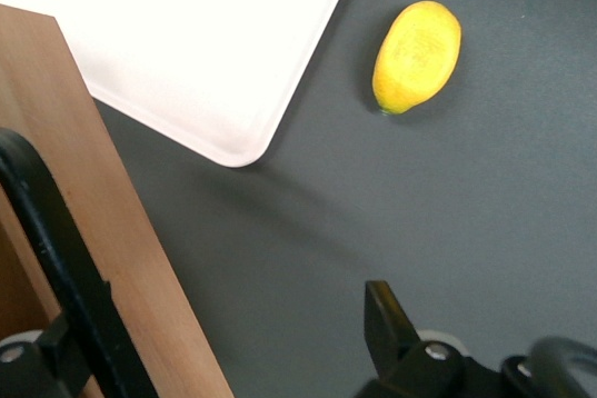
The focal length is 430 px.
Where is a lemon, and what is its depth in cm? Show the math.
Pixel: (417, 58)
Opposite edges: (389, 113), (443, 5)
Apparent span = √((443 − 389)² + (113 − 5)²) = 121 px
Physical span ≈ 8.6 cm
Depth = focal length × physical span / apparent span = 430 × 8.6 / 121 = 30.6 cm
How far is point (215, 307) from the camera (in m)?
0.415
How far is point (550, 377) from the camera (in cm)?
8.6
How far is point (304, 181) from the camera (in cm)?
37.7
